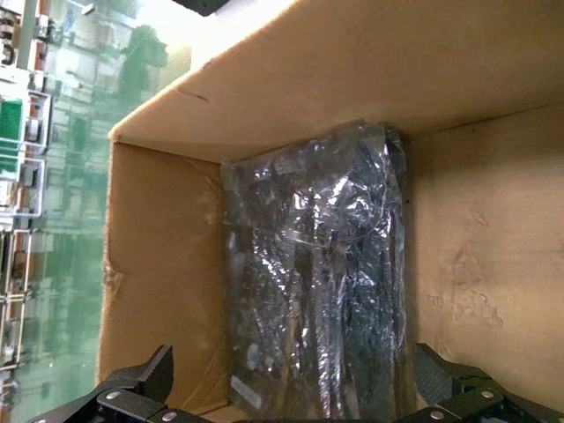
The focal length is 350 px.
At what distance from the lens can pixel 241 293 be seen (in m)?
0.309

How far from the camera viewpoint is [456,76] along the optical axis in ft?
0.545

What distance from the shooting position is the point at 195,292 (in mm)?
303

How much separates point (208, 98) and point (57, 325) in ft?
15.687

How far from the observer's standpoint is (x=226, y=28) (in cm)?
45.7

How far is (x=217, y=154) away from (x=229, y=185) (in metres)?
0.034

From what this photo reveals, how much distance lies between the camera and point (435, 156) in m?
0.237

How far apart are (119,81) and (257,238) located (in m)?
3.498

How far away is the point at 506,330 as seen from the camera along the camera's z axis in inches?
7.78

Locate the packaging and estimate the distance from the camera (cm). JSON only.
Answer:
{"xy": [317, 282], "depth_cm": 25.9}

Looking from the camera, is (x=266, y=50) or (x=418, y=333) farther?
(x=418, y=333)

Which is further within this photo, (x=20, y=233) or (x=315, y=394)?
(x=20, y=233)

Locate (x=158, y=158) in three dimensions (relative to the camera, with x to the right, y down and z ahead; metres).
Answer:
(-0.102, -0.043, 0.290)

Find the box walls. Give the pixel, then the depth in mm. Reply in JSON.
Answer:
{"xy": [159, 292], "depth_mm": 283}

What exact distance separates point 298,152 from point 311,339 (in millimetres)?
143

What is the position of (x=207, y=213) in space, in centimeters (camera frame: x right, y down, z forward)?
(-6.6, 0.3, 31.8)

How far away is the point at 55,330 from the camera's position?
4069mm

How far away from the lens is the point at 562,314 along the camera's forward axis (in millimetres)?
180

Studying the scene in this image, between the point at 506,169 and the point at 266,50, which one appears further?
the point at 506,169
